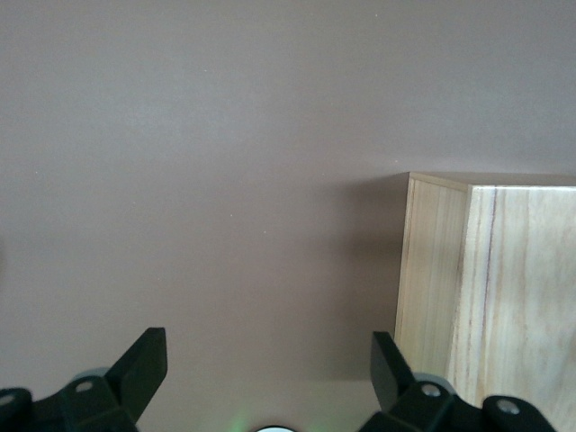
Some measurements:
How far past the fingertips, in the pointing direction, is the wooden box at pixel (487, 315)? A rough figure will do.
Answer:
26 centimeters
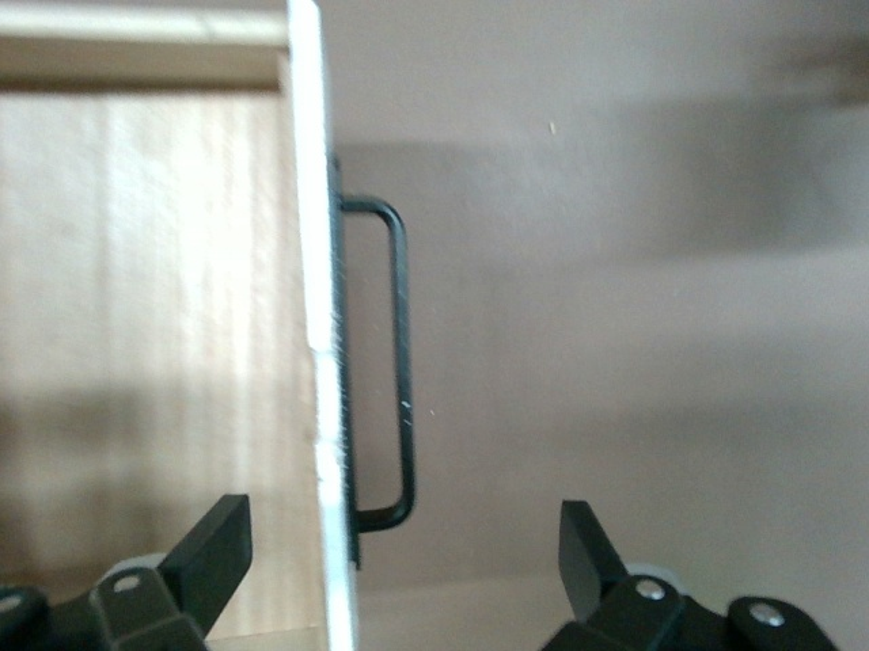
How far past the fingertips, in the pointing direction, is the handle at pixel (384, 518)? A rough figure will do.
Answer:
12 centimeters
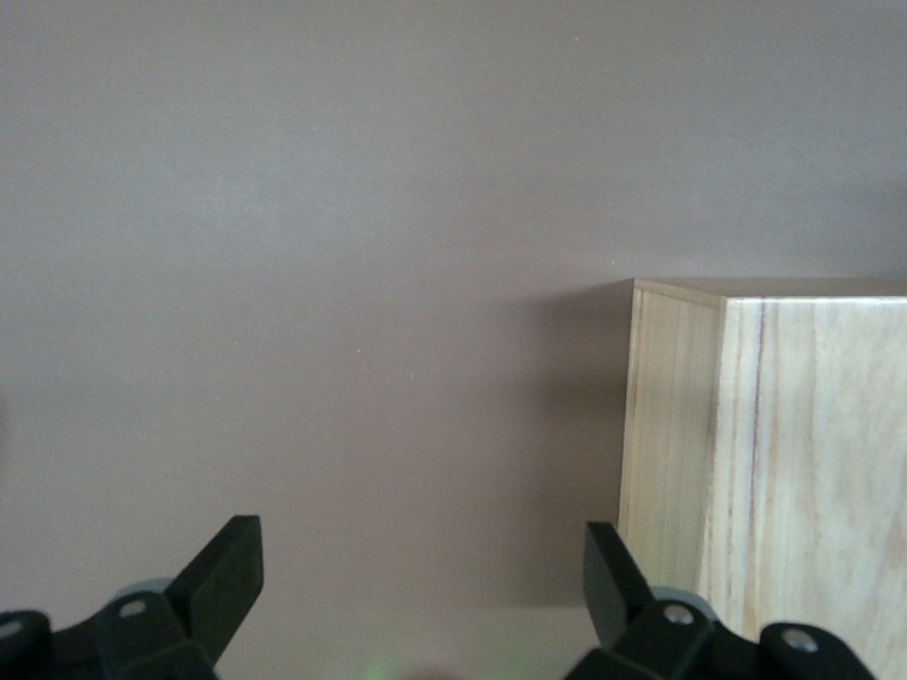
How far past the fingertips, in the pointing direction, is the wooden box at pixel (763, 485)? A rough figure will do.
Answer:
26 centimeters
